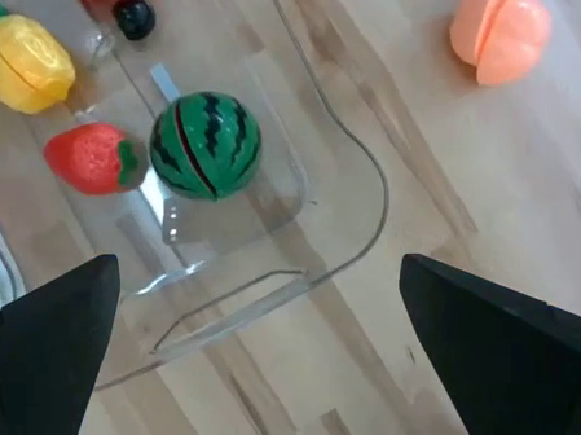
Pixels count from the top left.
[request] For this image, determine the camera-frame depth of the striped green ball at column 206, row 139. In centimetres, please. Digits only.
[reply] 21.2
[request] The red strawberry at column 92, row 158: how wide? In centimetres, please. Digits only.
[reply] 4.7
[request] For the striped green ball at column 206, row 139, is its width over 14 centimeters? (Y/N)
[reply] N
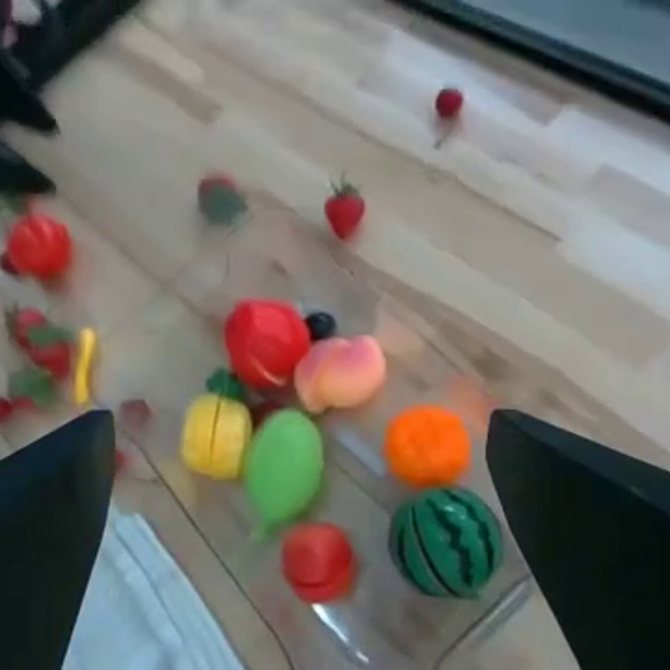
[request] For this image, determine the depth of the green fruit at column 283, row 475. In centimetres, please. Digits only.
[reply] 37.4
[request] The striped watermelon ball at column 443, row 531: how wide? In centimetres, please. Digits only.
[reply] 6.1
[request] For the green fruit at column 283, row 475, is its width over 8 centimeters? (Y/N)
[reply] N
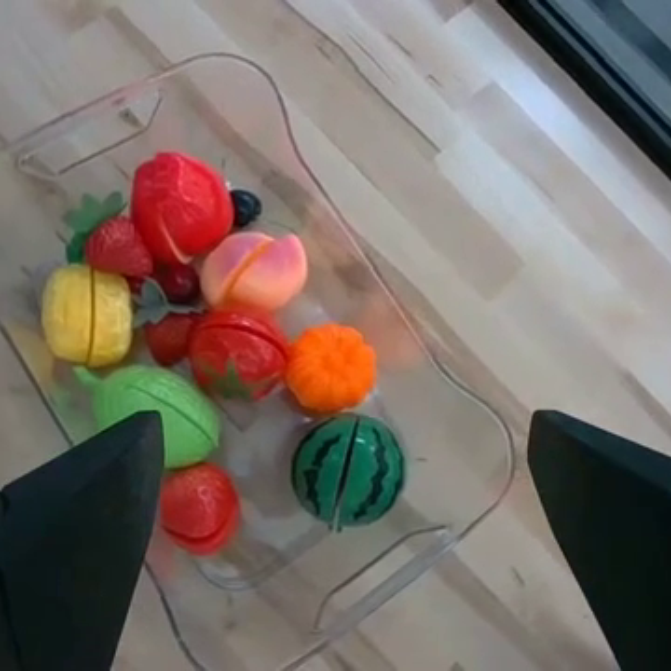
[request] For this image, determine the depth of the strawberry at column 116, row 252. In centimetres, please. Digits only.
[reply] 31.9
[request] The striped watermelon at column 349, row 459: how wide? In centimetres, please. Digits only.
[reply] 5.9
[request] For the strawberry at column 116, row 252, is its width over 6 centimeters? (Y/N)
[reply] N
